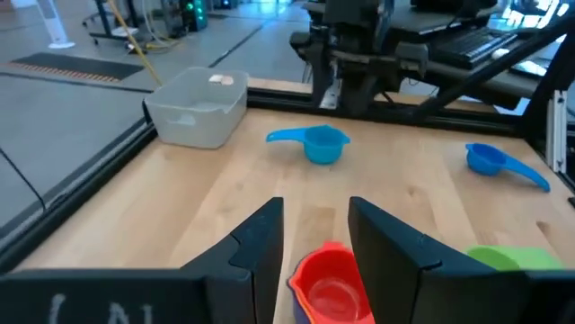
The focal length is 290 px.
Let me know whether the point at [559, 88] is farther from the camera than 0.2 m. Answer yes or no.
yes

